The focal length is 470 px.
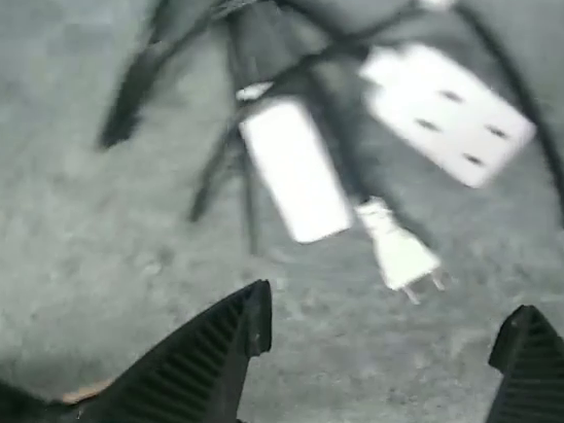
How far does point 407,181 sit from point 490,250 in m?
0.053

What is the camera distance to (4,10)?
6.86 inches

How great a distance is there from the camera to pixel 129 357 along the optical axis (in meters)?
0.245

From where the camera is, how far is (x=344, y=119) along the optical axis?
185mm

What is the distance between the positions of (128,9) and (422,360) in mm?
207

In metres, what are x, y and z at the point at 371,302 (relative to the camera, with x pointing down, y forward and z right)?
(0.043, 0.223, 0.043)

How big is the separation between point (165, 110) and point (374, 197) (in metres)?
0.093

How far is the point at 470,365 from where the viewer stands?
23.9 cm

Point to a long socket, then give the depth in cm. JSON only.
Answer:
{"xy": [293, 171], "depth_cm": 19.0}

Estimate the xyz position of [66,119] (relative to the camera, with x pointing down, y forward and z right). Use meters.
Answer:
(-0.037, 0.191, -0.087)

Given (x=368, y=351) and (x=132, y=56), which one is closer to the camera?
(x=132, y=56)

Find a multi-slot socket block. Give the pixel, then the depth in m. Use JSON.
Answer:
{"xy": [448, 113], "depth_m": 0.182}

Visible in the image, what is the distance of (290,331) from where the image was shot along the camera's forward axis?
0.233m

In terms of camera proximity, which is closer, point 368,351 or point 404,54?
point 404,54

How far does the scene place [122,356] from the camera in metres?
0.245

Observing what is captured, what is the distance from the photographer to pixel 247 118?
0.186 m

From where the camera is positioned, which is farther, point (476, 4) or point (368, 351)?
point (368, 351)

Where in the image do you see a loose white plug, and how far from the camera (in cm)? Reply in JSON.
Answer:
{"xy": [401, 257], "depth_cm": 20.9}

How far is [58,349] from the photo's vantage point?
0.244 meters

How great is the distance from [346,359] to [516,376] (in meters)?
0.153
